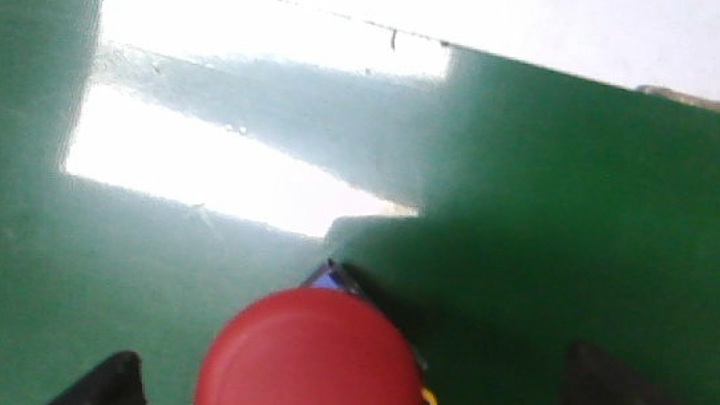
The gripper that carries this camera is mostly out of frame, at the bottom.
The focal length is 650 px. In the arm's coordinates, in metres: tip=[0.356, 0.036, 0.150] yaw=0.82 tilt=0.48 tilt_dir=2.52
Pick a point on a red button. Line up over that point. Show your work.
Red button: at (308, 400)
Where the gripper would land: (367, 399)
Offset right in the picture ~ -0.008 m
Offset up in the picture ~ 0.004 m
Picture right, in the arm's axes = (cos(yaw), sin(yaw)) = (cos(0.82), sin(0.82)) = (0.682, 0.731)
Picture up, in the arm's axes = (-sin(yaw), cos(yaw)) = (-0.731, 0.682)
Move = offset right * picture right + offset up * picture up = -0.008 * (0.682, 0.731) + 0.004 * (-0.731, 0.682) = (-0.008, -0.003) m
New position = tip + move = (0.356, 0.036) + (-0.008, -0.003) = (0.348, 0.033) m
Length of the move = sqrt((-0.008)**2 + (-0.003)**2) = 0.009 m
Lined up before the move (within 0.02 m)? 0.009 < 0.02, so yes
